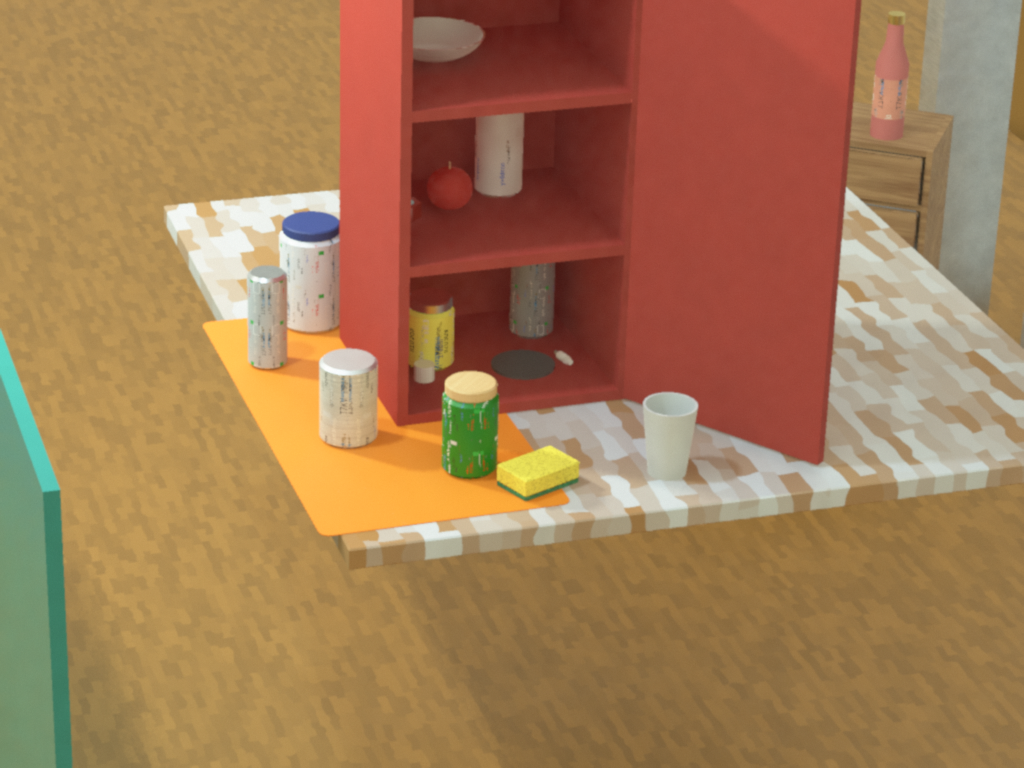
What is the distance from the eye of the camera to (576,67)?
148.28 inches

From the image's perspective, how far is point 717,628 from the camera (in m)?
4.779

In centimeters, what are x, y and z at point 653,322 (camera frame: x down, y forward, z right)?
(-8.0, 380.0, 18.4)

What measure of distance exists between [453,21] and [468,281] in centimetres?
39.8

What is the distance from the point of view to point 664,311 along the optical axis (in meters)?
3.783

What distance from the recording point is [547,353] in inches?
156.13

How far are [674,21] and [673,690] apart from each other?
1.356 meters

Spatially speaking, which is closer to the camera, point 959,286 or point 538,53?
point 538,53

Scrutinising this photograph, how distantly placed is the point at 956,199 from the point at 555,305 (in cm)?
183.7

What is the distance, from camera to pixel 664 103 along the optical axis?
12.040 ft

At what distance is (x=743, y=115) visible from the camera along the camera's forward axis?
3602 millimetres

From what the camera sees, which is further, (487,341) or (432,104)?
(487,341)

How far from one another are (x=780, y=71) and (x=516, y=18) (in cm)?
49.4

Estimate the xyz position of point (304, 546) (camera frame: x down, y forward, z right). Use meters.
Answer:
(0.277, 4.989, -0.354)

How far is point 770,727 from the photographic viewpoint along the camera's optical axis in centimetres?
451.2

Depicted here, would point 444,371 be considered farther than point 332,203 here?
No

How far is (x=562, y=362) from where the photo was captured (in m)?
3.941
